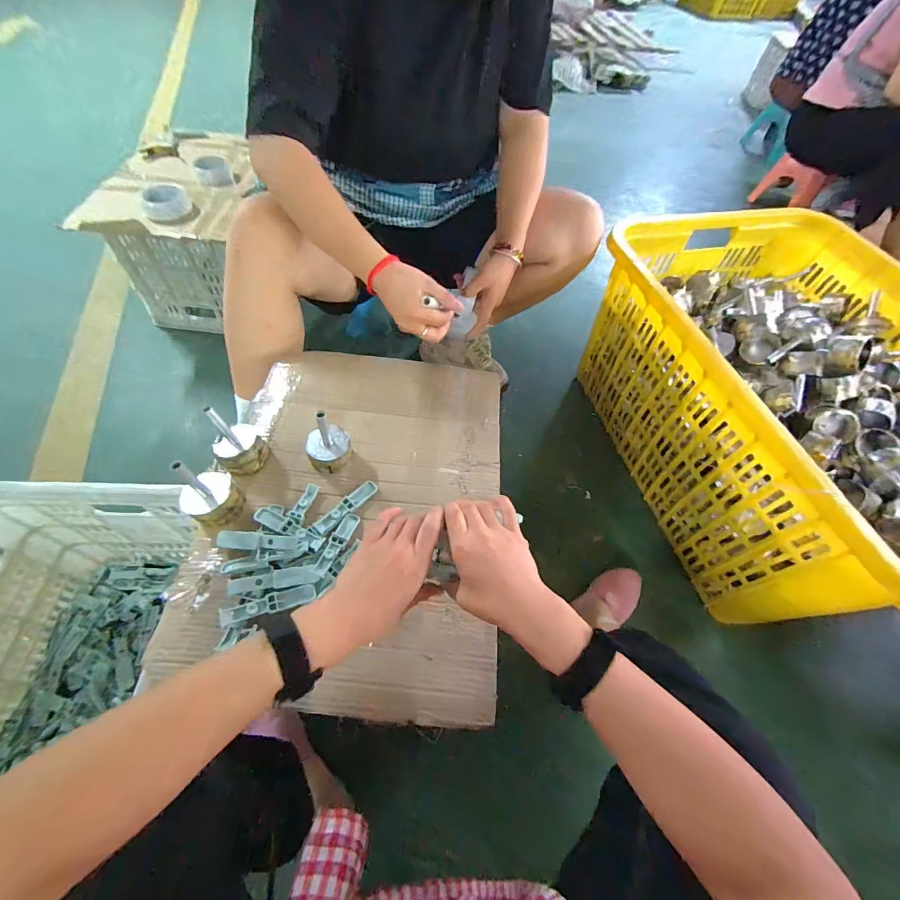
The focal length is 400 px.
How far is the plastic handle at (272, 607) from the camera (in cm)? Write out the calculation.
Edge pixels: (219, 619), (316, 590)
Physical size ≈ 11.6 cm
Size in the image = sqrt((316 - 219)^2 + (619 - 590)^2) = 101 px
Depth = focal length * physical size / size in the image = 400 * 11.6 / 101 = 45.9 cm
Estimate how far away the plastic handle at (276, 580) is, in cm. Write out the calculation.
Edge pixels: (226, 588), (325, 571)
Physical size ≈ 11.9 cm
Size in the image = sqrt((325 - 226)^2 + (588 - 571)^2) = 100 px
Depth = focal length * physical size / size in the image = 400 * 11.9 / 100 = 47.6 cm
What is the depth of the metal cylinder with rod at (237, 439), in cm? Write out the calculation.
Edge pixels: (205, 415), (267, 444)
Physical size ≈ 9.4 cm
Size in the image = sqrt((267 - 205)^2 + (444 - 415)^2) = 68 px
Depth = focal length * physical size / size in the image = 400 * 9.4 / 68 = 55.3 cm
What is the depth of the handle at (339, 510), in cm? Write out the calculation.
Edge pixels: (313, 536), (375, 483)
Physical size ≈ 11.2 cm
Size in the image = sqrt((375 - 313)^2 + (536 - 483)^2) = 82 px
Depth = focal length * physical size / size in the image = 400 * 11.2 / 82 = 54.6 cm
